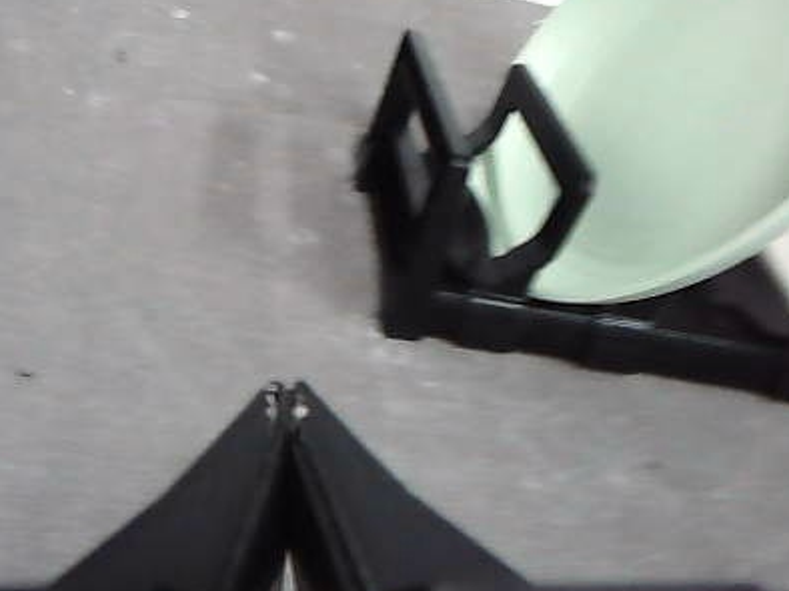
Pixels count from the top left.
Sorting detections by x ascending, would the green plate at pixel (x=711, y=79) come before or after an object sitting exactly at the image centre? after
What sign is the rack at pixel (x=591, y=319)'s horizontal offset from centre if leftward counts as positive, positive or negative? negative
